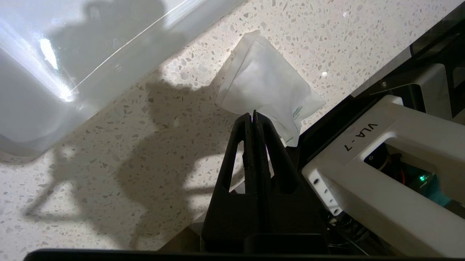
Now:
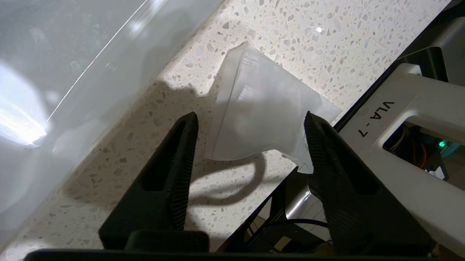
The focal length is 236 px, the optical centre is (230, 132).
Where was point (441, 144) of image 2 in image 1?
[421, 178]
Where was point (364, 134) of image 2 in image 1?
[348, 148]
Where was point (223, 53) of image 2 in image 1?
[240, 35]
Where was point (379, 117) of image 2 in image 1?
[363, 136]
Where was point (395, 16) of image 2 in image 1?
[374, 39]
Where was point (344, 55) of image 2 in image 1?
[332, 59]
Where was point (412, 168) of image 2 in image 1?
[386, 177]
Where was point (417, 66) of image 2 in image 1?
[400, 98]
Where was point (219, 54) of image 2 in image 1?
[238, 35]
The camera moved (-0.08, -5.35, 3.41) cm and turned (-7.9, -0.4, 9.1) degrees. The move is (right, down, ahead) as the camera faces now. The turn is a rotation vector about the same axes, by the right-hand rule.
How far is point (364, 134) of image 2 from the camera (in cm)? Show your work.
Same point in image 1: (348, 148)
Lens distortion: small
Corrected for the turn = (348, 148) rotated by (7.9, 0.4, -9.1) degrees = (349, 96)
Disparity in y = 96 - 134 = -38 px
Pixels from centre = 96 - 132 = -36 px
Depth = (focal length · move down - pixels from centre · move ahead) / disparity = (236 · (-5.35) - (-36) · 3.41) / (-38) = (-1262.6 - (-122.76)) / (-38) = -1139.84 / (-38) = 30.0 cm
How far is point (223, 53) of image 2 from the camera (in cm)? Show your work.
Same point in image 1: (240, 35)
Lens distortion: small
Corrected for the turn = (240, 35) rotated by (7.9, 0.4, -9.1) degrees = (223, -6)
Disparity in y = -6 - 53 = -59 px
Pixels from centre = -6 - 132 = -138 px
Depth = (focal length · move down - pixels from centre · move ahead) / disparity = (236 · (-5.35) - (-138) · 3.41) / (-59) = (-1262.6 - (-470.58)) / (-59) = -792.02 / (-59) = 13.4 cm
